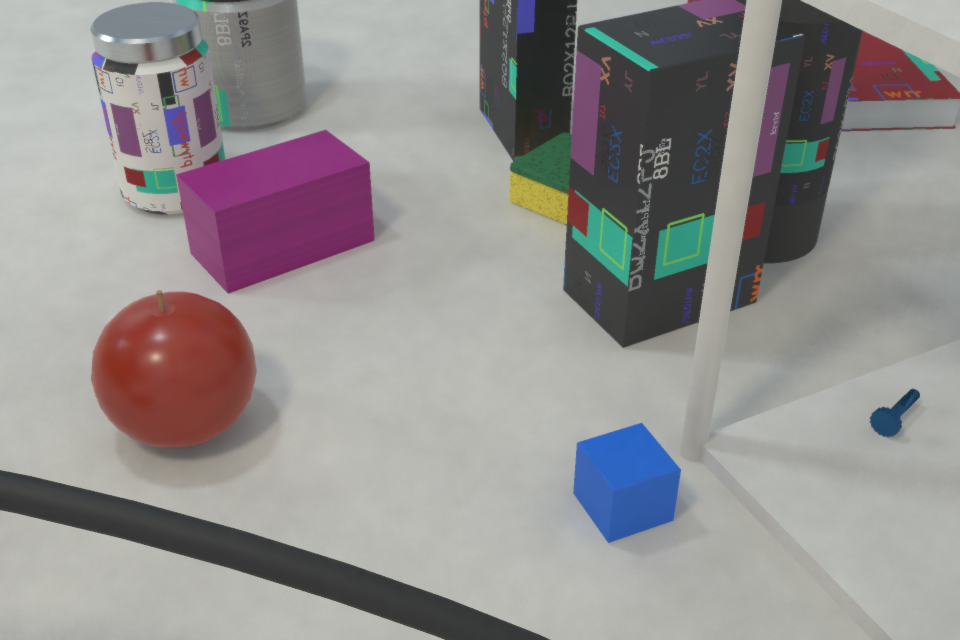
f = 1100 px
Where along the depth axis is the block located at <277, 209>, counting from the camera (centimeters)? 63.1 centimeters
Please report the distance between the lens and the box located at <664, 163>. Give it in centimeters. 53.8 centimeters
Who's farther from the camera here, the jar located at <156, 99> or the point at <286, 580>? the jar located at <156, 99>
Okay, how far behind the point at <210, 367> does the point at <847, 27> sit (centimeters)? 8.6 centimeters
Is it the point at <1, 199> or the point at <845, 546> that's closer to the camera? the point at <845, 546>
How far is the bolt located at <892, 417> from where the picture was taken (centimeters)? 51.8 centimeters
